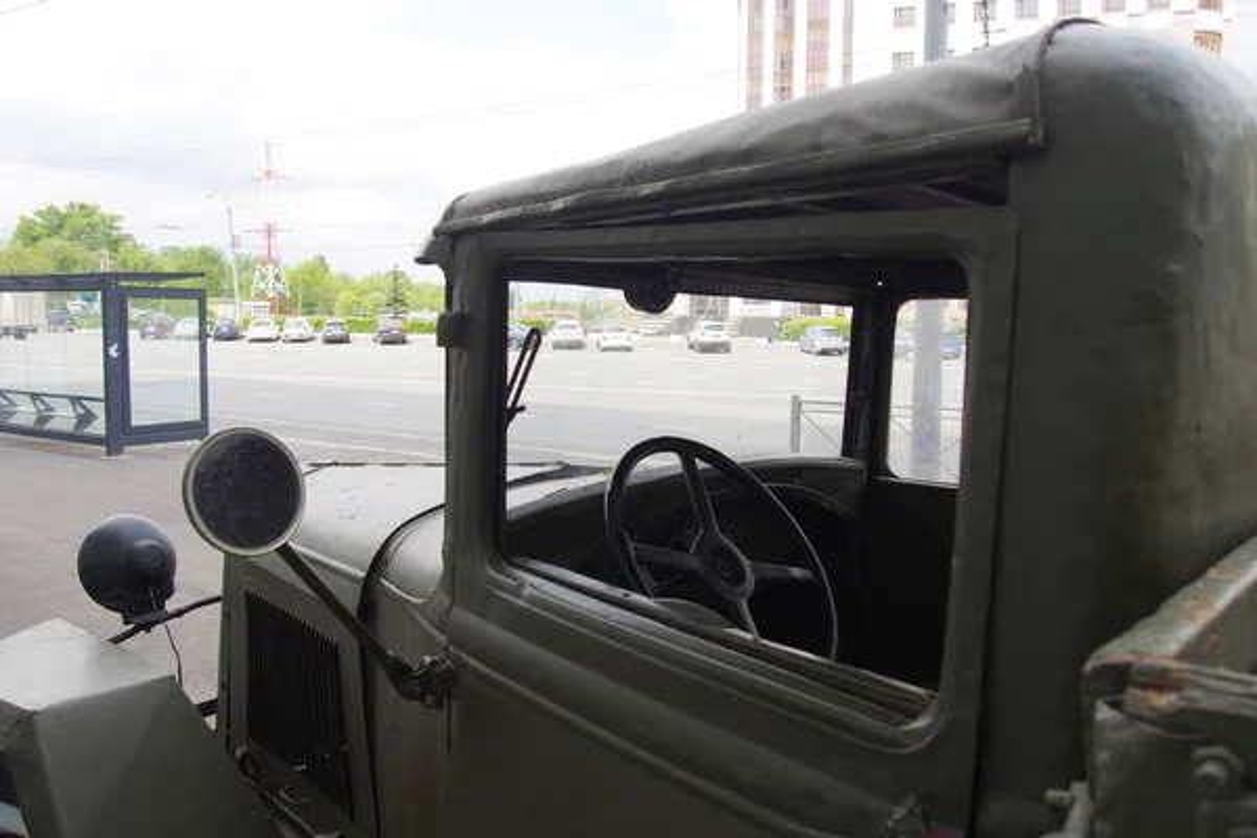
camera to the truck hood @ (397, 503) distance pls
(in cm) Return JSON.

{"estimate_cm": 334}

